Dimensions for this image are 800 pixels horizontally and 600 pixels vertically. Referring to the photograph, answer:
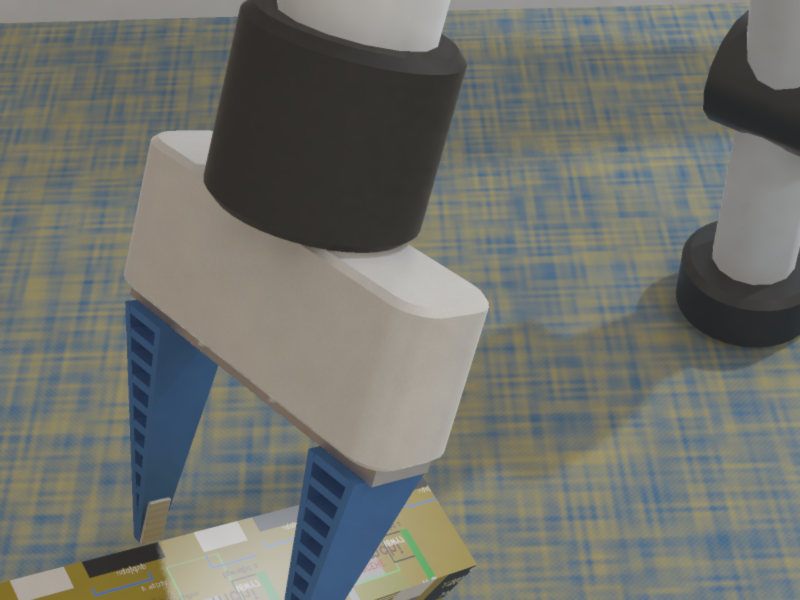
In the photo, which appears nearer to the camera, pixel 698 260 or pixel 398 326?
pixel 398 326

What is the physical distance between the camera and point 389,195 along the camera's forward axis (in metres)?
0.374

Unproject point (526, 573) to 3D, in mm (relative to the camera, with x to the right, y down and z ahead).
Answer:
(59, 128, 668)

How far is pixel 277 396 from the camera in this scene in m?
0.394

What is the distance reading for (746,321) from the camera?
2.481 ft

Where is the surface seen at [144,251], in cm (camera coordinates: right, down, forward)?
(-7.7, -1.5, 43.2)

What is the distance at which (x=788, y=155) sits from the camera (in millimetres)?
700

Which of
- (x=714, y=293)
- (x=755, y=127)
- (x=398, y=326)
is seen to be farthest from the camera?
(x=714, y=293)

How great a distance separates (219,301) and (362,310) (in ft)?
0.194

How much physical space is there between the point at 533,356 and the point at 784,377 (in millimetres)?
133

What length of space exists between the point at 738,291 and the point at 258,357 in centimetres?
41.8

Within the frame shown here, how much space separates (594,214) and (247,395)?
24.4 cm

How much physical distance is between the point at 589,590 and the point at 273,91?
14.63 inches

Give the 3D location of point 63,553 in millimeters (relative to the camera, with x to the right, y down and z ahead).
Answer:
(-160, 120, 679)

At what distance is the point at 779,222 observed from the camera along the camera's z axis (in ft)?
2.392

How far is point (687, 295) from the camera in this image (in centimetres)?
77.6

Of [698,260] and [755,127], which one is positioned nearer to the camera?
[755,127]

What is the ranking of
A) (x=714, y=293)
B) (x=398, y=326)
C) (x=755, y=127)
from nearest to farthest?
(x=398, y=326) < (x=755, y=127) < (x=714, y=293)

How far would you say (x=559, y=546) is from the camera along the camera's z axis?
679 millimetres

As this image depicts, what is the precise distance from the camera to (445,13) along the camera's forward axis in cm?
37.7

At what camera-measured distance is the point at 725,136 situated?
2.989 ft

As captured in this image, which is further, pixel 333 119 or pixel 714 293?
pixel 714 293

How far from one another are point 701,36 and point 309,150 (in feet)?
2.256
